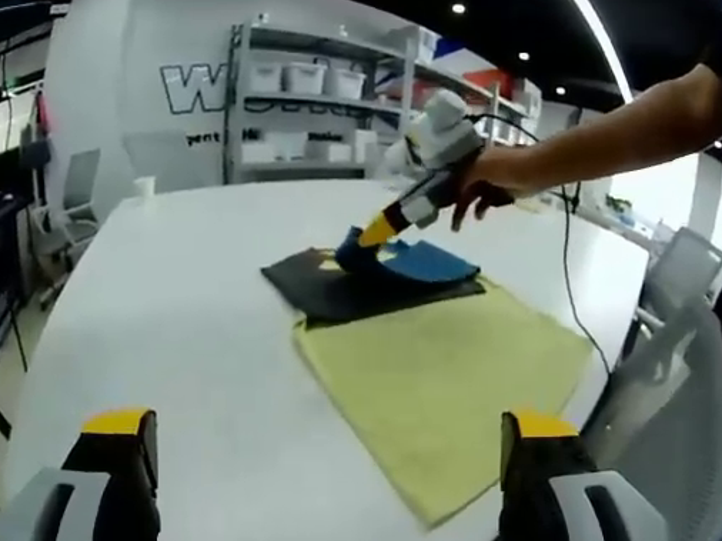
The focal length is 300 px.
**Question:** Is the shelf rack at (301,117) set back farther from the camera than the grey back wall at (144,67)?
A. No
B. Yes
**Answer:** B

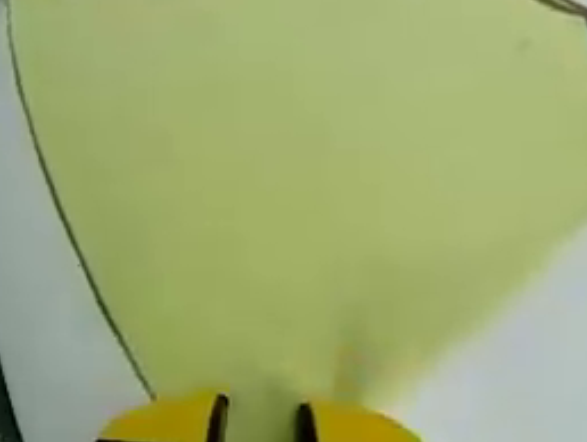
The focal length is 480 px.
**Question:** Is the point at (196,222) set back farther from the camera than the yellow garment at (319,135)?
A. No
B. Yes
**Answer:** A

